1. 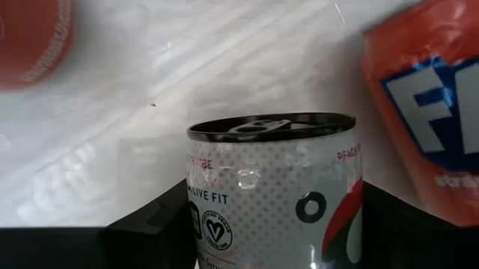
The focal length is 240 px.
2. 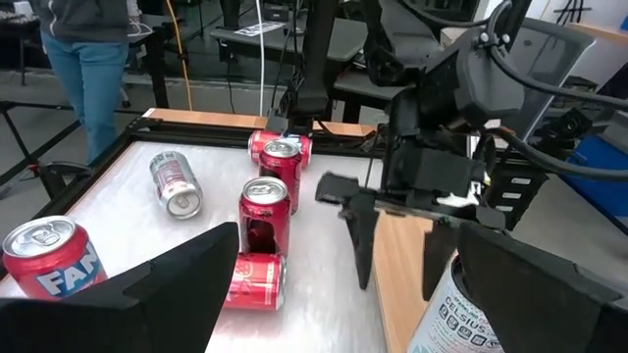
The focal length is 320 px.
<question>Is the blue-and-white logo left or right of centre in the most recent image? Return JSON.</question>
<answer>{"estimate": "left"}</answer>
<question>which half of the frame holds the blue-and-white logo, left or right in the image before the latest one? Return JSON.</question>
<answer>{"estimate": "right"}</answer>
